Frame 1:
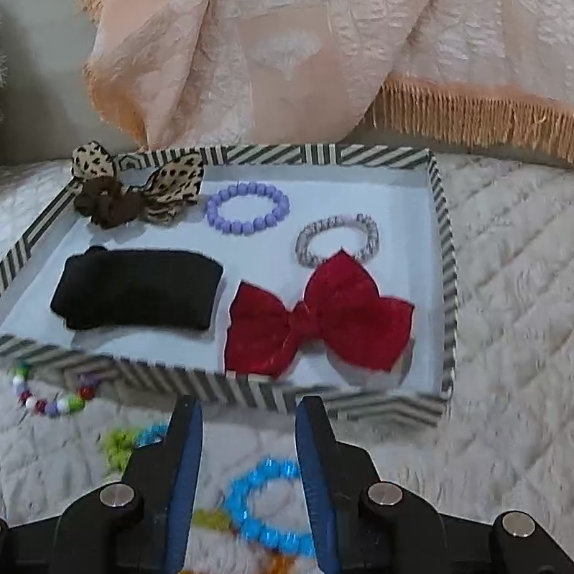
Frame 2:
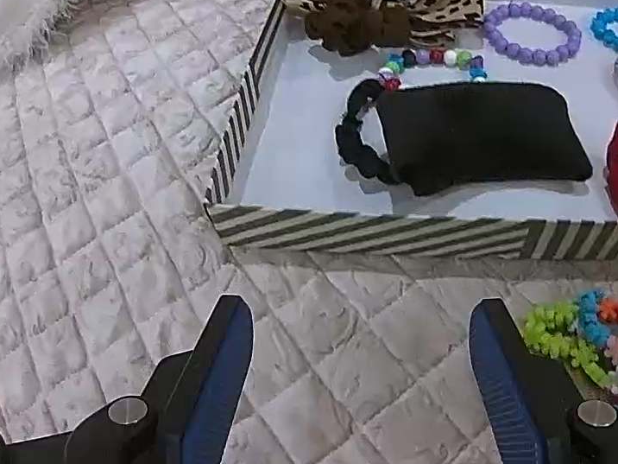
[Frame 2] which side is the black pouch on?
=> right
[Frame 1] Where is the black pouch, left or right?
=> left
